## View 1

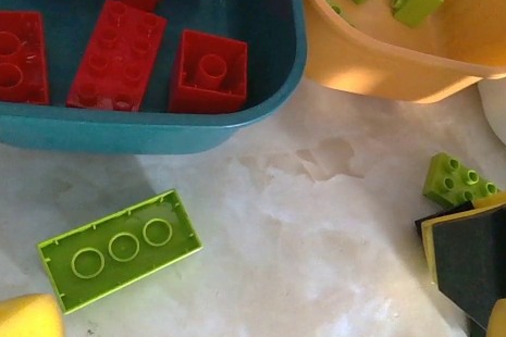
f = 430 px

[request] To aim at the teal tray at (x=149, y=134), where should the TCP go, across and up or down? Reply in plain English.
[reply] In the plane perpendicular to the gripper's axis, the tool must move to align with the teal tray at (x=149, y=134) by 0.050 m to the left and 0.008 m up.
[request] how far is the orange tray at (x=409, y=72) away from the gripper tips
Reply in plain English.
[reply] From the fingertips, the distance to the orange tray at (x=409, y=72) comes to 0.186 m.
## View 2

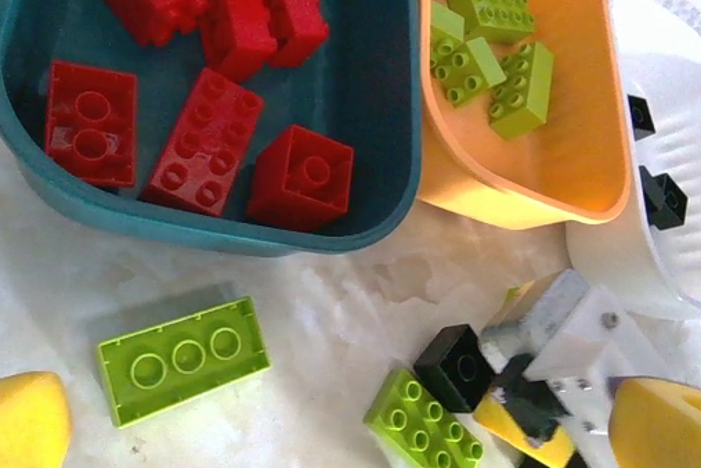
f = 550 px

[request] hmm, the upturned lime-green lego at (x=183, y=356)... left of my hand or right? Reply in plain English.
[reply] To reach the upturned lime-green lego at (x=183, y=356), the hand has to go left.
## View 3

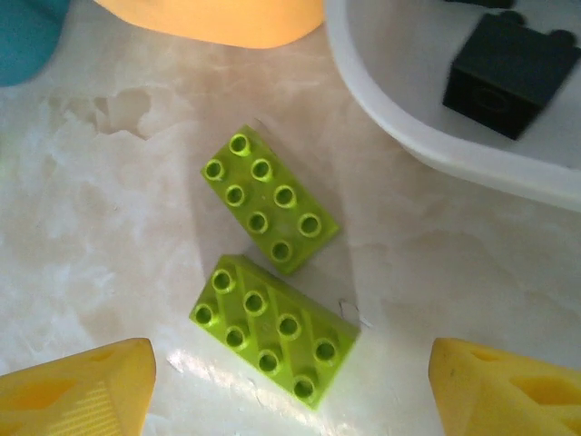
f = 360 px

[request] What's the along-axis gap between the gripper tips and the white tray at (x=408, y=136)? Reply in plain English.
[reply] Only counting the approach direction, the white tray at (x=408, y=136) is forward of the fingertip plane by 0.016 m.
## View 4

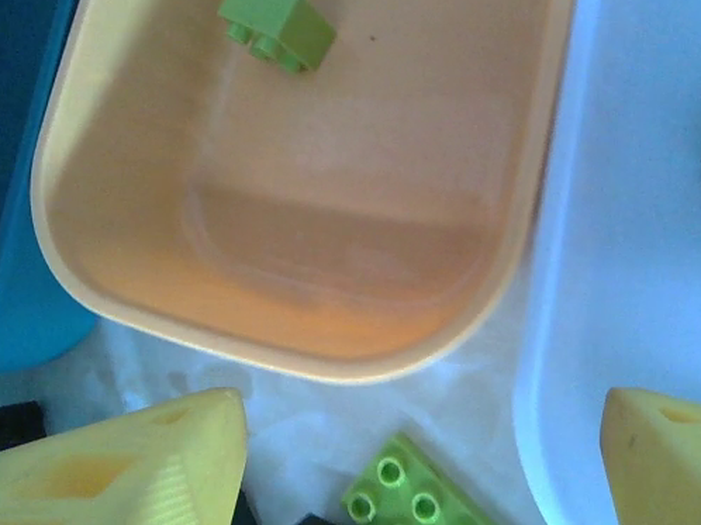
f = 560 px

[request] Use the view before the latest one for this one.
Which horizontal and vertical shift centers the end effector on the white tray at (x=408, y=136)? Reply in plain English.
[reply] The sideways and vertical offset from the gripper's axis to the white tray at (x=408, y=136) is 0.027 m to the right and 0.054 m up.
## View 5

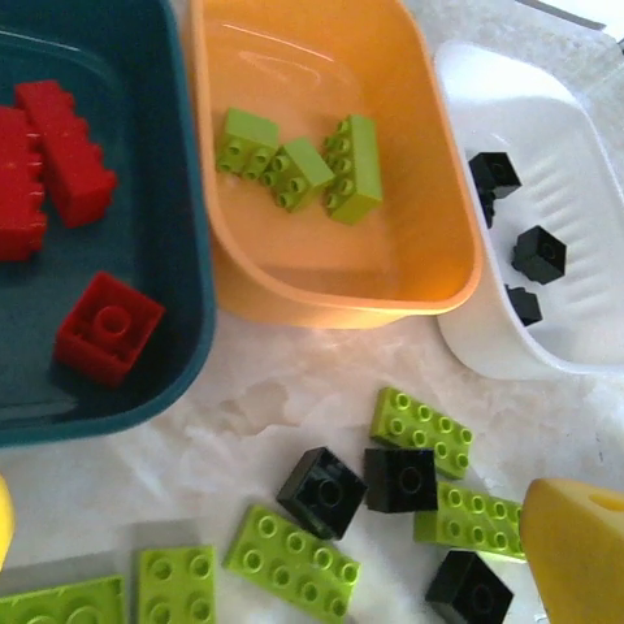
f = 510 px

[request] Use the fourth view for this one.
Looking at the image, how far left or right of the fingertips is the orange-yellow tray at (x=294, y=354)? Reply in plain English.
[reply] The side-to-side move that centers the gripper on the orange-yellow tray at (x=294, y=354) is 0.034 m to the left.
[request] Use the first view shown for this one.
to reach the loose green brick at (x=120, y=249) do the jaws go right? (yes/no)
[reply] no
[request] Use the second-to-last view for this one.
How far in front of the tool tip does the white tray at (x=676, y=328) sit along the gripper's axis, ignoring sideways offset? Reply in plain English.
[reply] Projected onto the approach axis, the distance from the fingertips to the white tray at (x=676, y=328) comes to 0.078 m.
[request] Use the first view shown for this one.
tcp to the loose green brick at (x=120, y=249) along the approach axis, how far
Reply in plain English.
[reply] Moving straight along its axis, the tool tip reaches the level of the loose green brick at (x=120, y=249) after 0.084 m.
